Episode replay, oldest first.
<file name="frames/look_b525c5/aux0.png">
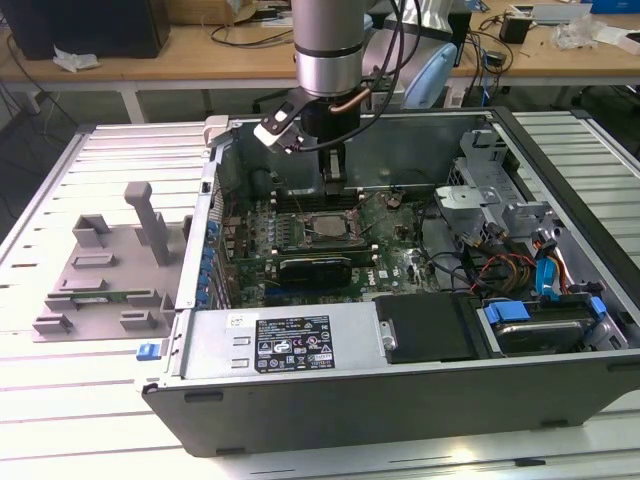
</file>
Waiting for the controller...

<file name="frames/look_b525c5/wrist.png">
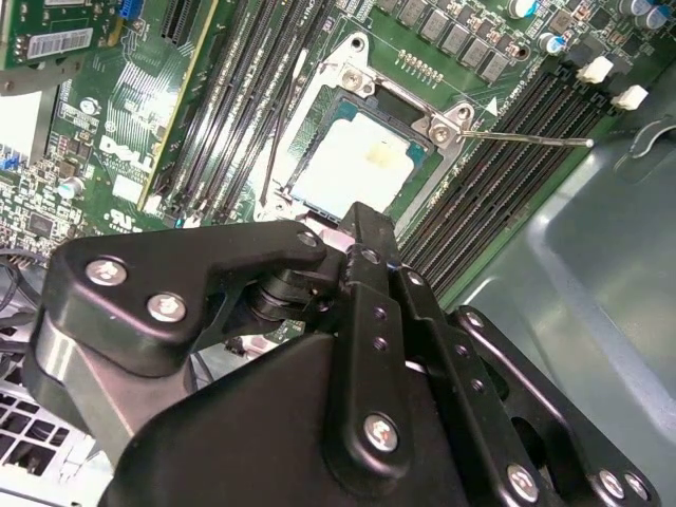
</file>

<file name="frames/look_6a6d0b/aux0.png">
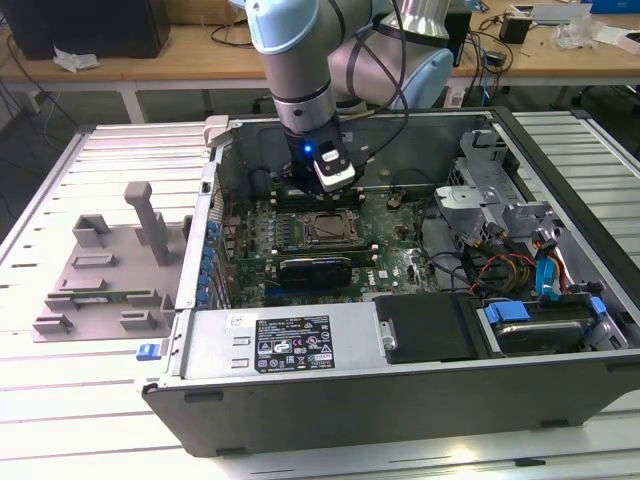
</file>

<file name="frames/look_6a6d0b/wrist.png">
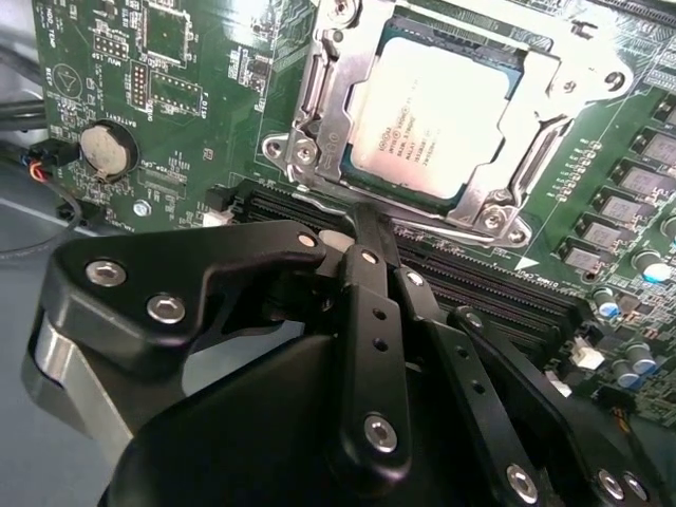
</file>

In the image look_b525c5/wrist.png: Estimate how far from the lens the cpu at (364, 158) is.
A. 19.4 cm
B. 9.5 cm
A.
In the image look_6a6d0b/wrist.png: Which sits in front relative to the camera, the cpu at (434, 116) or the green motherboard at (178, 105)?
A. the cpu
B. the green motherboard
A.
